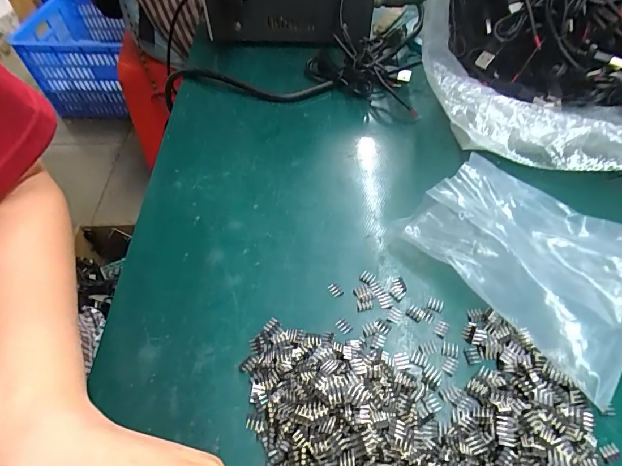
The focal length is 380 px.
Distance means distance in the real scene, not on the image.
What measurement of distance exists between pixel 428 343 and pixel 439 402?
0.113 ft

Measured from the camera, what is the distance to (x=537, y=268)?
0.23m

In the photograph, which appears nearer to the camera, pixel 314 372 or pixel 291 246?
pixel 314 372

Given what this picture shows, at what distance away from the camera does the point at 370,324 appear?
24.0 centimetres

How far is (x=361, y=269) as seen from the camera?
0.27 metres

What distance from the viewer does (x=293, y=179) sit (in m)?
0.32

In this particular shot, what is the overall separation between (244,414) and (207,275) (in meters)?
0.09

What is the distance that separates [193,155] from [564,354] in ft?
1.03

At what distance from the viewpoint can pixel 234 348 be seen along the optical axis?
23.4cm

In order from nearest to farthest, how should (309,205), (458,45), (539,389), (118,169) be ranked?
(539,389), (309,205), (458,45), (118,169)

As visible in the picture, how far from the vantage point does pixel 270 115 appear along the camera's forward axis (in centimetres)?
37.3

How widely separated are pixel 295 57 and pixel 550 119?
0.876 feet

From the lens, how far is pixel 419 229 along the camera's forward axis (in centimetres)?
28.8

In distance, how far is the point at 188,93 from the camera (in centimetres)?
39.0

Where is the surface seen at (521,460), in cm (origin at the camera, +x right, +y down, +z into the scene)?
(10.3, 11.1, 18.2)

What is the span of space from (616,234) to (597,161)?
0.199 feet

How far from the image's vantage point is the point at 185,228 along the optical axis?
0.951 ft

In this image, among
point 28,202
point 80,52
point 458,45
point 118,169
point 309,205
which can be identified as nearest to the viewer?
point 28,202

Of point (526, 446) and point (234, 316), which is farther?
point (234, 316)

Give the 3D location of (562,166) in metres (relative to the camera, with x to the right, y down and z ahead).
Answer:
(0.194, -0.051, 0.287)

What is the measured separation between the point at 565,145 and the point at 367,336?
213 mm

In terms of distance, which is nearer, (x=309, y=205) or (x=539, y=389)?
(x=539, y=389)

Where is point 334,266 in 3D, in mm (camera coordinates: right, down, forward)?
(17, 23, 267)
